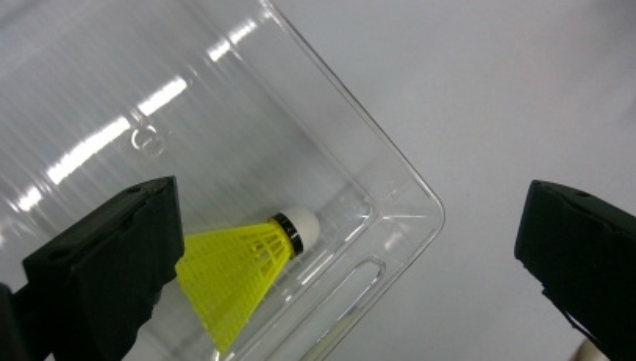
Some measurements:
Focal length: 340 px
How far is the rounded corner wall located at (x=424, y=218) from where the picture was taken?
Approx. 0.230 meters

The spot at (x=135, y=14): more than 0.098 meters from the lens or not? Answer yes or no.
Yes

Distance from camera: which is greater, the spot at (x=319, y=69) or the shuttlecock located at (x=241, y=275)?
The spot at (x=319, y=69)

Taking 0.04 meters as the threshold, is the spot at (x=596, y=316) beyond it from the camera? Answer yes or no.
Yes

